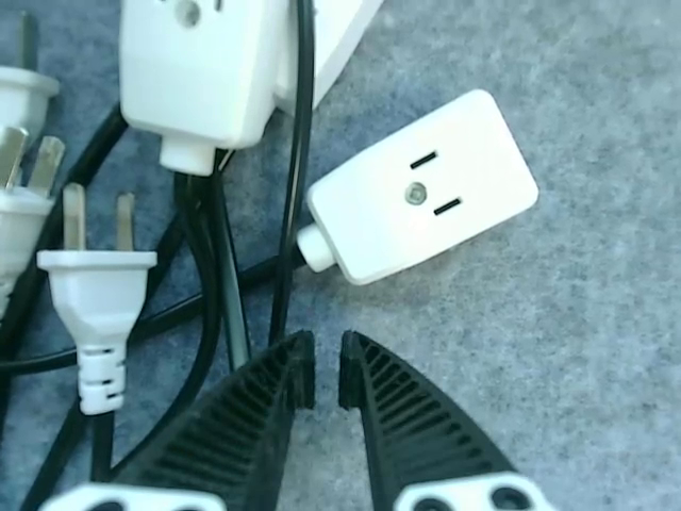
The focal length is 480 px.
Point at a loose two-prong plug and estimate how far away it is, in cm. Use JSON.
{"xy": [95, 283], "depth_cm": 10.6}
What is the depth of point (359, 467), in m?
0.129
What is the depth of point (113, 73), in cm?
13.1
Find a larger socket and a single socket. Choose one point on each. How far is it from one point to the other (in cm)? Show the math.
Larger socket: at (198, 70), depth: about 9.9 cm
Single socket: at (427, 198), depth: about 11.3 cm
Difference across the image: about 5.5 cm
Depth difference = 11.3 - 9.9 = 1.4 cm
Total distance = sqrt(difference across the image^2 + depth difference^2) = sqrt(5.5^2 + 1.4^2) = 5.7 cm
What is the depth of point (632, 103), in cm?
13.3
